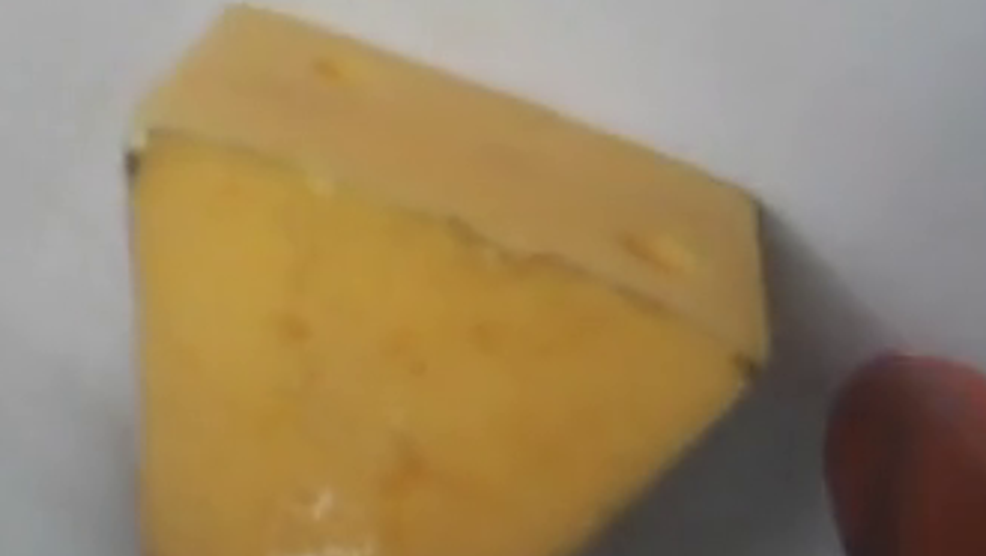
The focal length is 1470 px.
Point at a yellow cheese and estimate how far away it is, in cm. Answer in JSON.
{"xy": [437, 312], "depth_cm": 10.5}
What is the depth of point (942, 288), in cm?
13.3
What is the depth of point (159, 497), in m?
0.112
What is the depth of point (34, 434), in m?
0.152
